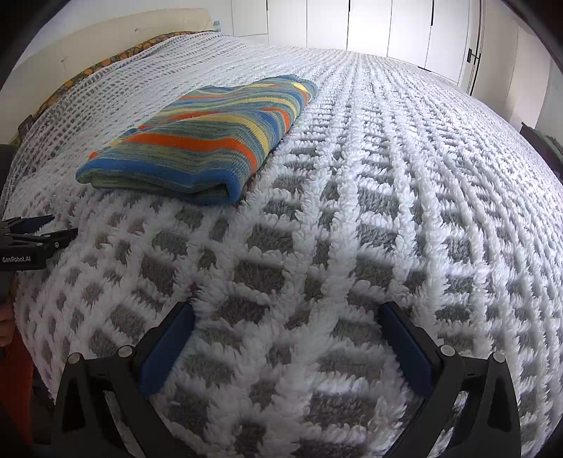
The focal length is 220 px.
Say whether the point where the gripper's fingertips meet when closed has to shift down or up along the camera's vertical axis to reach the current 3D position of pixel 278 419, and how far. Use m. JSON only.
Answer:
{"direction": "down", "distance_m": 0.035}

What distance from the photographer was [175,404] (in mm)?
69

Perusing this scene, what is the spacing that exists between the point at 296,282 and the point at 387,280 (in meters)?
0.05

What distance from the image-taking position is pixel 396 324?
0.260ft

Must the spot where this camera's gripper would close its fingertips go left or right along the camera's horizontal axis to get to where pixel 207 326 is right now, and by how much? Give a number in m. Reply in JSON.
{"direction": "left", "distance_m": 0.038}

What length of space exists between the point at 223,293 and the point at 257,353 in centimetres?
3.4

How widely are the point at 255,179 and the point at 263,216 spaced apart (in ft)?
0.12

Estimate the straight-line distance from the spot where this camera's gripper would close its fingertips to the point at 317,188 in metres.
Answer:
0.08

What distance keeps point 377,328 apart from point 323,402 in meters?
0.04

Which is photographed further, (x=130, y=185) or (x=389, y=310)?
(x=130, y=185)

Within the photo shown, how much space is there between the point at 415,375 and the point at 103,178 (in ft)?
0.82

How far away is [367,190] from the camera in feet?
0.46

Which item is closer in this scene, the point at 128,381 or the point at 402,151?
the point at 128,381

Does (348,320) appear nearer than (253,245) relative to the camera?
Yes

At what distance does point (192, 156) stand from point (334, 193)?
0.324ft

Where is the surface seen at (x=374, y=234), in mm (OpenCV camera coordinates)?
(51, -4, 117)

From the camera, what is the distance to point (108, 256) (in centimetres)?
11.4

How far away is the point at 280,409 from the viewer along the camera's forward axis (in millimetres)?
68

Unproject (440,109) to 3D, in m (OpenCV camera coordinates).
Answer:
(0.287, -0.244, 0.268)

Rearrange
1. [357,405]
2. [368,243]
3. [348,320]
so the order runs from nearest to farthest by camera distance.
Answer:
1. [357,405]
2. [348,320]
3. [368,243]

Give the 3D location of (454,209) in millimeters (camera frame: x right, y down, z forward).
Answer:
(125, -24, 124)

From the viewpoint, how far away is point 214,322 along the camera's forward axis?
3.69 inches

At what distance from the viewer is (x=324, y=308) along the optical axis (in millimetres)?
95

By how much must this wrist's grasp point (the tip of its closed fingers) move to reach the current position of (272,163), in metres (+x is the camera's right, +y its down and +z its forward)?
(-0.011, -0.097, 0.032)

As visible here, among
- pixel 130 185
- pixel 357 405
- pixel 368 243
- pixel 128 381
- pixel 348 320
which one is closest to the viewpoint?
pixel 128 381

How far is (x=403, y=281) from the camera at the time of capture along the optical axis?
99mm

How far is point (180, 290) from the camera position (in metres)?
0.10
